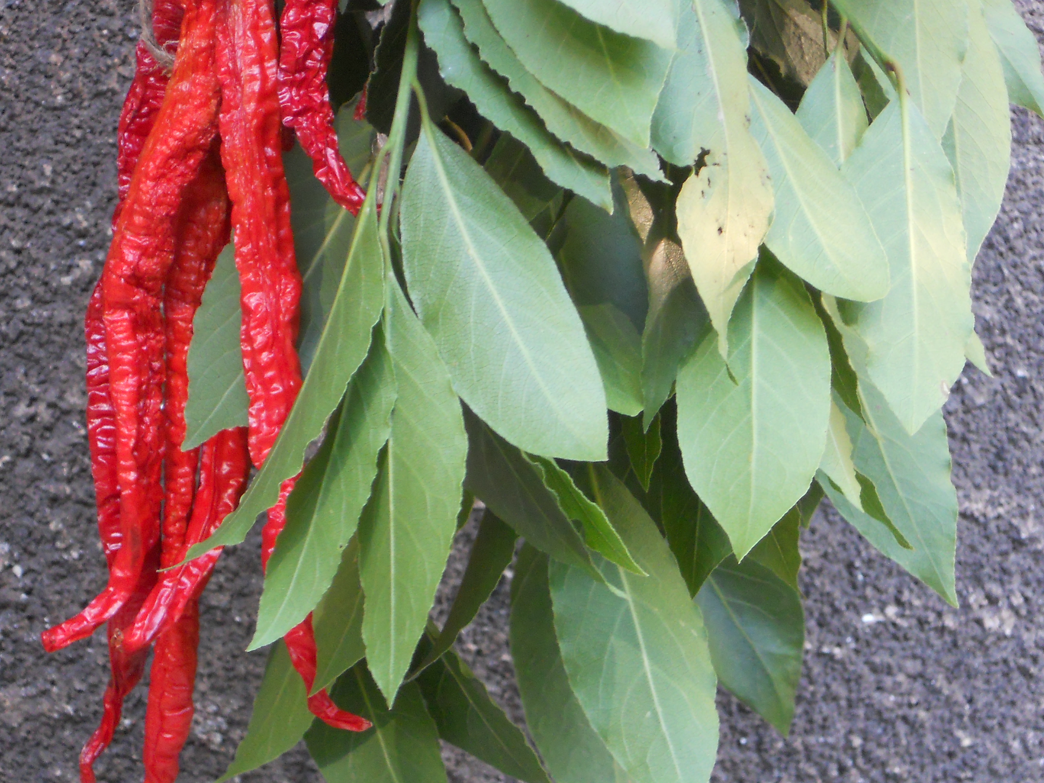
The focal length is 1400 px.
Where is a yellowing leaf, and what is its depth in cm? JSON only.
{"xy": [728, 166], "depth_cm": 30.1}
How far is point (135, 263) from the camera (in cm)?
34.5
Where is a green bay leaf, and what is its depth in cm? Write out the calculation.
Pixel: (410, 498)
Opposite edges: (390, 701), (396, 280)
Size in pixels = √((396 - 390)² + (701 - 280)²) = 421 px
Actual size ≈ 9.0 cm
Distance = focal length × actual size / size in pixels = 1400 × 9.0 / 421 = 29.9 cm
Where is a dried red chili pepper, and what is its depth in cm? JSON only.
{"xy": [140, 304], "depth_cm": 35.1}
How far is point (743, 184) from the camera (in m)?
0.300
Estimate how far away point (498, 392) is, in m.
0.297
